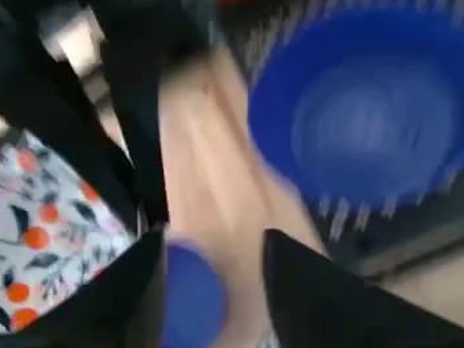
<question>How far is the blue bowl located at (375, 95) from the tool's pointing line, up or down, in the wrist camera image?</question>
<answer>Up: 15 mm</answer>
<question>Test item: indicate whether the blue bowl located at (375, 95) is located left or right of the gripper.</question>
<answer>Right</answer>
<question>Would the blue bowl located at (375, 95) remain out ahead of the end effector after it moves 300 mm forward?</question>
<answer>No</answer>
